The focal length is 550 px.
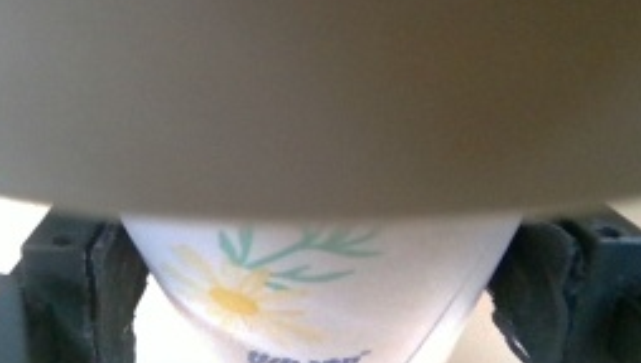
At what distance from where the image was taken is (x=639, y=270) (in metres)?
0.075

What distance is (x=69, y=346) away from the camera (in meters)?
0.070

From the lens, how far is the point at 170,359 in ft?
0.635

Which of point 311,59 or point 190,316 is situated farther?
point 190,316

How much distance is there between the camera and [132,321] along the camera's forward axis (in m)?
0.083

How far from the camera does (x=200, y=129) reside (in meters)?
0.043

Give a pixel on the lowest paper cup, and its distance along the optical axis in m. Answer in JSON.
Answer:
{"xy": [321, 323], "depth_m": 0.067}

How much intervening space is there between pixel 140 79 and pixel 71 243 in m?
0.036

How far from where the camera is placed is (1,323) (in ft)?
0.190

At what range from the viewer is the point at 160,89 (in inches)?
1.61

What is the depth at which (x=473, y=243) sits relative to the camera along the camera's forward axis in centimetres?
6.2

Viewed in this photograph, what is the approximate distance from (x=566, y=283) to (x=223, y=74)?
0.192ft

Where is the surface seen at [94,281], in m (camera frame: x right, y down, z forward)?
(-0.029, 0.013, 0.070)

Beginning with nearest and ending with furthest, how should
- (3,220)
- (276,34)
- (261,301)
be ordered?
(276,34) < (261,301) < (3,220)

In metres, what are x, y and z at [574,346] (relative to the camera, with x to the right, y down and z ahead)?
(0.033, 0.022, 0.078)

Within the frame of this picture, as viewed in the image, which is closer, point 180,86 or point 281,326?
point 180,86

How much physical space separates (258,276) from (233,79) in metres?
0.026
